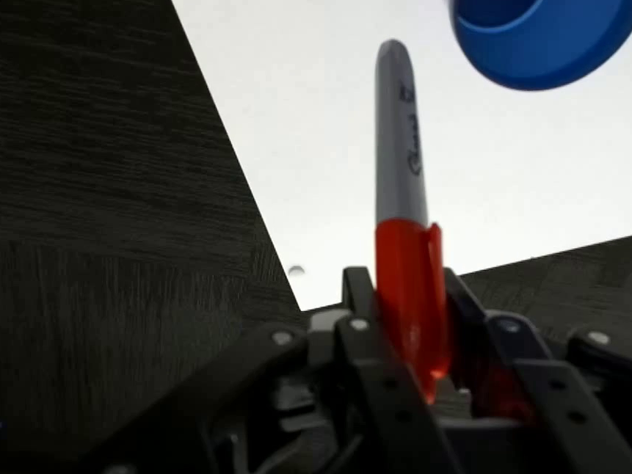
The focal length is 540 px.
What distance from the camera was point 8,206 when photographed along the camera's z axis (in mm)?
1069

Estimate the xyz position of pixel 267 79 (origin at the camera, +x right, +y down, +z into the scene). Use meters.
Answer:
(-0.029, -0.093, 0.321)

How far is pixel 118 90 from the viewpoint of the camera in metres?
0.945

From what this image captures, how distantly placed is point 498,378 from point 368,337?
2.8 cm

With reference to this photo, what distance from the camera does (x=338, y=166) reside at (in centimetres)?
34.8

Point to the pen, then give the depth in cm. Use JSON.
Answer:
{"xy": [398, 143], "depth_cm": 17.3}

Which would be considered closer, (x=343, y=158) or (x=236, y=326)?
(x=343, y=158)

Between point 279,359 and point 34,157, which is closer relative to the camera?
point 279,359

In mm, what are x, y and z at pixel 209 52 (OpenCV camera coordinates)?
(-62, -107, 313)

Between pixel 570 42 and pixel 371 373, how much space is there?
8.15 inches

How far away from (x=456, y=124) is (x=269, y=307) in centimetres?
91.0

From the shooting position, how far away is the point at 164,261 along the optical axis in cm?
113.3

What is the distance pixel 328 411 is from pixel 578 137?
282 millimetres

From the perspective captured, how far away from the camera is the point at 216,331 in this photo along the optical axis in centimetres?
123.3

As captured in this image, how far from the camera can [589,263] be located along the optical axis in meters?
1.120

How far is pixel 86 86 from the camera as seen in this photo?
941 mm

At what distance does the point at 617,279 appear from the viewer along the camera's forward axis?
1141 millimetres
